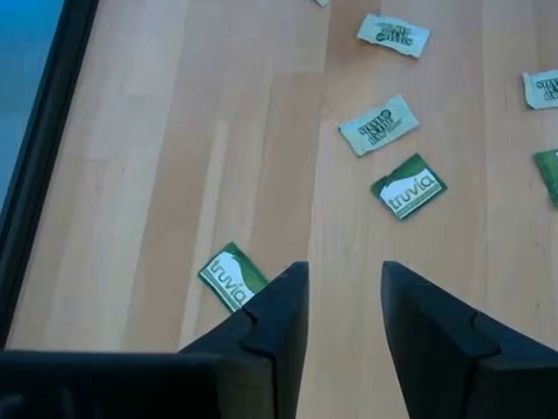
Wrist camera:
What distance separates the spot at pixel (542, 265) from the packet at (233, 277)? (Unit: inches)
roughly 9.4 inches

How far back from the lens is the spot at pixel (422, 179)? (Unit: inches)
roughly 11.9 inches

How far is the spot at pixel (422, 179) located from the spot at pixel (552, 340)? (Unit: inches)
roughly 5.9 inches

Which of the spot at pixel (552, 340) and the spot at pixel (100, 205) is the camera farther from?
the spot at pixel (100, 205)

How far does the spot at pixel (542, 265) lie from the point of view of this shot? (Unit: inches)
roughly 10.8 inches

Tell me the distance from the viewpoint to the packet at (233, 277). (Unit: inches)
roughly 11.9 inches

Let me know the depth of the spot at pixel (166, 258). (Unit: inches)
roughly 12.5 inches

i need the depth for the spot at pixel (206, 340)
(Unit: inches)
roughly 2.5 inches

